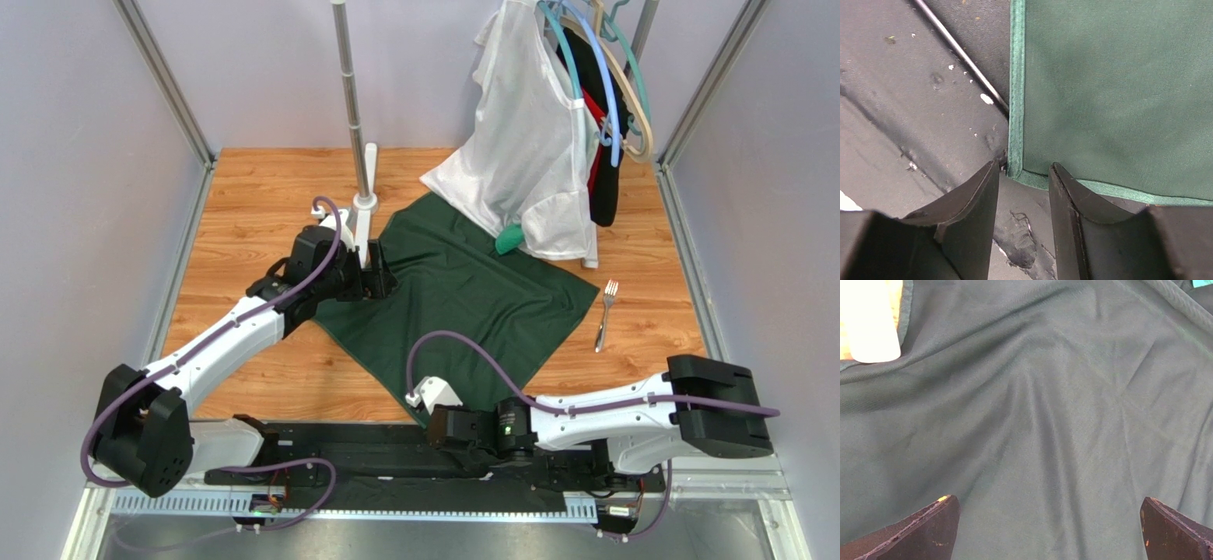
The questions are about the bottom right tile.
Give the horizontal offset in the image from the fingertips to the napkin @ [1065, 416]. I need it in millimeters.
Should be 12mm right.
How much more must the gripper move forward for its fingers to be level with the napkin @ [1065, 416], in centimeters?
14.0cm along the approach axis.
